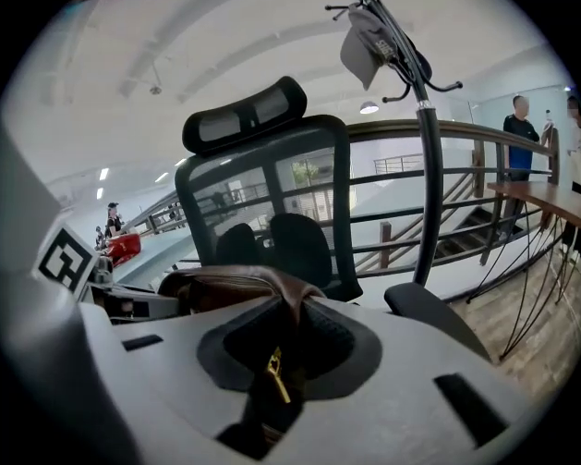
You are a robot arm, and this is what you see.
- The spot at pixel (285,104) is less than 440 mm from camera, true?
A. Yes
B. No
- A
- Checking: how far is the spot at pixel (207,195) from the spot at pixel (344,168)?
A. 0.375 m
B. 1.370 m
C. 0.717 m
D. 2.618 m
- A
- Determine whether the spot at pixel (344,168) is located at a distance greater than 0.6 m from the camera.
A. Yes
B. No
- B
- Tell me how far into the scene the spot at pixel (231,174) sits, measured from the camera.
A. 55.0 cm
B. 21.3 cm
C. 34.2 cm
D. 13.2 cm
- C
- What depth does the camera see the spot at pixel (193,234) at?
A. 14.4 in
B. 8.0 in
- A
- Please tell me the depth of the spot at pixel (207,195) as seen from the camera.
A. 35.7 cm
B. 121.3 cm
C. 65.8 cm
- A
